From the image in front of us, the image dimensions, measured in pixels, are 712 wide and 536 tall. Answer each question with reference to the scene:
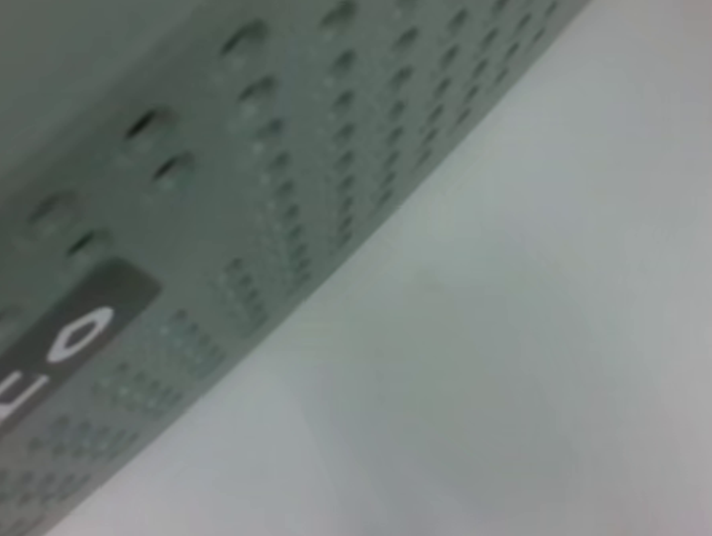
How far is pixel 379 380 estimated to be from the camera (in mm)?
202

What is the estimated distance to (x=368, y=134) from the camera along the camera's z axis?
135mm

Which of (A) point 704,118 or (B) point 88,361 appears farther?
(A) point 704,118

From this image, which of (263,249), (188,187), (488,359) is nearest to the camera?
(188,187)

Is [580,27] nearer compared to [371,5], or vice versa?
[371,5]

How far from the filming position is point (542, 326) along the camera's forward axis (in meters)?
0.204

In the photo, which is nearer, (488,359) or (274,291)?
(274,291)

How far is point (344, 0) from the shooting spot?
0.294 ft

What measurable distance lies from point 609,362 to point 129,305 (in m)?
0.122

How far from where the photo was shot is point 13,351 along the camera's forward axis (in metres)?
0.093

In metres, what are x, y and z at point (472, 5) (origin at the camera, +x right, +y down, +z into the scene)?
(0.015, -0.034, 0.128)

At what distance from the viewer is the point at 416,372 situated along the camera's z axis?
202 mm

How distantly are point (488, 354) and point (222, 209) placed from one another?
10.6 cm

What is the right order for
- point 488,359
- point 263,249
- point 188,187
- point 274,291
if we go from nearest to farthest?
1. point 188,187
2. point 263,249
3. point 274,291
4. point 488,359

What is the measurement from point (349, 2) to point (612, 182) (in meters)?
0.132

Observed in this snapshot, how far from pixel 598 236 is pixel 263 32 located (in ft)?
0.461

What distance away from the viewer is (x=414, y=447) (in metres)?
0.199

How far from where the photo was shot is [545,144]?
0.696 feet

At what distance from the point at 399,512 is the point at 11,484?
0.087 meters

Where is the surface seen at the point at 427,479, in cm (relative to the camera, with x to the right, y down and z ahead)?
(1.5, 4.3, 19.8)

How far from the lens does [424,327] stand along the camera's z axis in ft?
0.669

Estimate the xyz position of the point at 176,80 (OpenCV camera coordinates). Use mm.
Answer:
(-14, -14, 75)

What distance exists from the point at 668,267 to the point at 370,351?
6.4 cm
